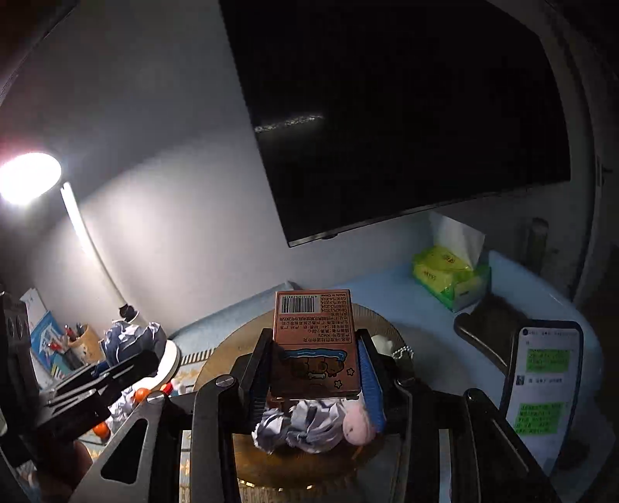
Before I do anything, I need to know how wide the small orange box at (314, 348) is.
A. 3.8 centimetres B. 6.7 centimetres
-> A.
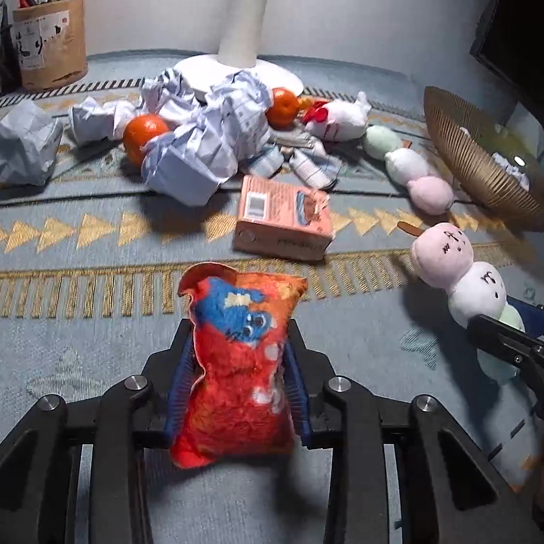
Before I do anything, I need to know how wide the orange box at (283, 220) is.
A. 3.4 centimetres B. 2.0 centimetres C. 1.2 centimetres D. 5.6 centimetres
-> D.
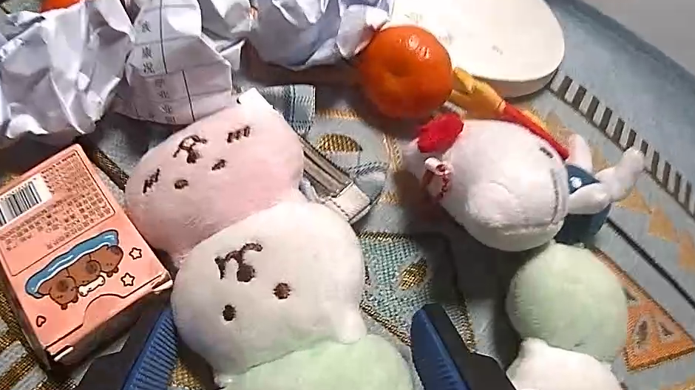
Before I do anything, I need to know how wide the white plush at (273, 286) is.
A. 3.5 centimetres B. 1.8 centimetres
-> A.
